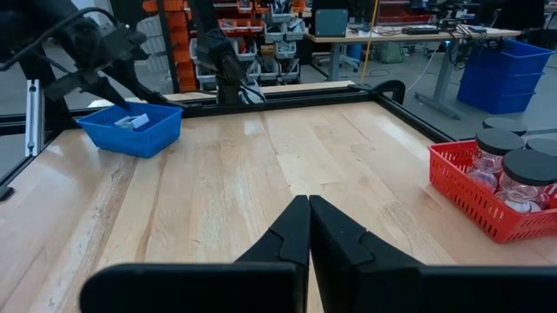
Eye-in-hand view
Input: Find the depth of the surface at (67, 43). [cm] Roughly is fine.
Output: 42 cm.
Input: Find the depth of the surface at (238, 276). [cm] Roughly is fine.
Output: 4 cm.
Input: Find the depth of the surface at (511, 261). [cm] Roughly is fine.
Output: 30 cm.
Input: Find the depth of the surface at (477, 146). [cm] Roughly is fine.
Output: 33 cm.
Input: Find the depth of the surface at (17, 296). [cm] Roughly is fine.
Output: 27 cm.
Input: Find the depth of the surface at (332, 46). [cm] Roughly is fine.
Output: 247 cm.
